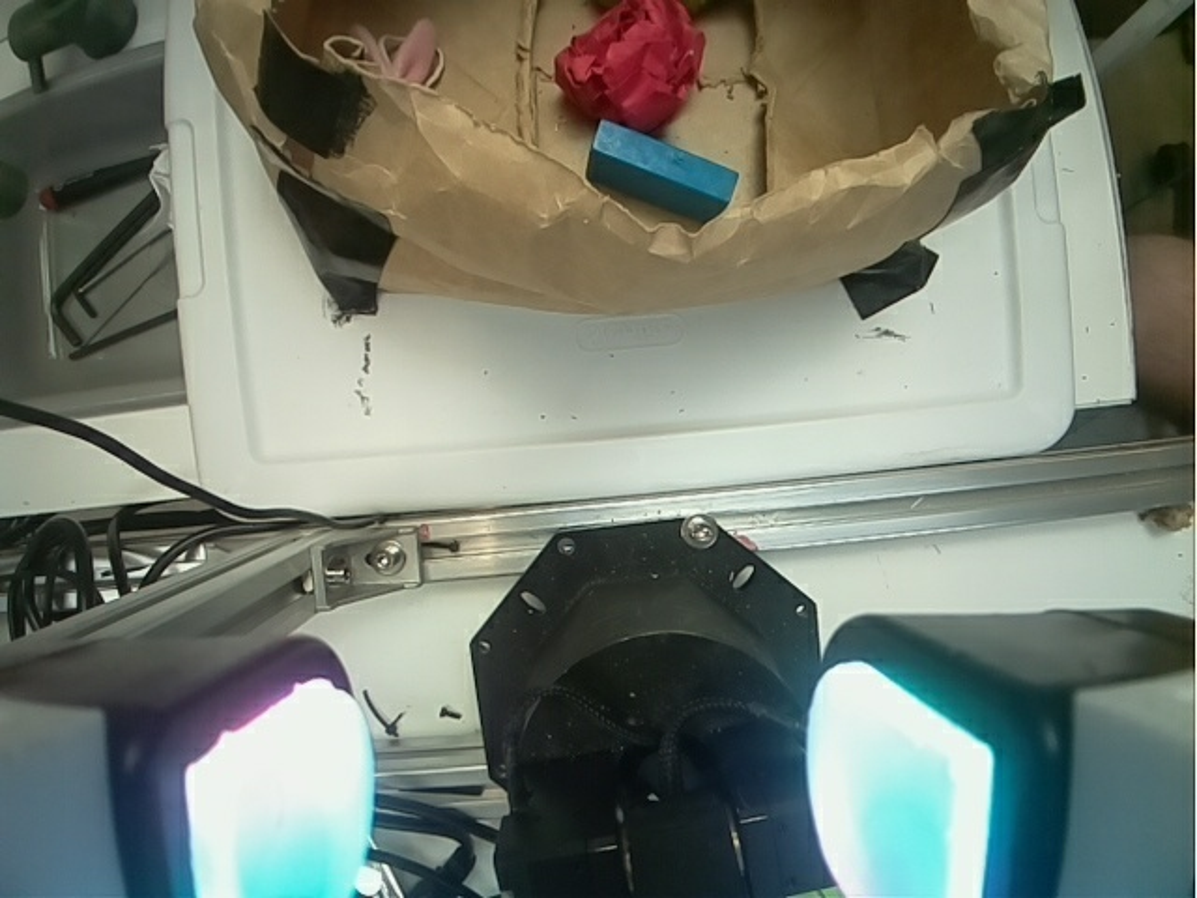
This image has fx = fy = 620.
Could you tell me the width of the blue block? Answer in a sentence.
The real width of the blue block is roughly 1.0 inches.
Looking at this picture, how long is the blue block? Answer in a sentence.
The overall length of the blue block works out to 2.4 inches.
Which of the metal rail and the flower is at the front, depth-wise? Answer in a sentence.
The metal rail and the flower differ in depth, and the closer of them is the flower.
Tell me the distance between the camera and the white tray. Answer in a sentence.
Along the camera's viewing axis, the white tray is 11.2 inches out.
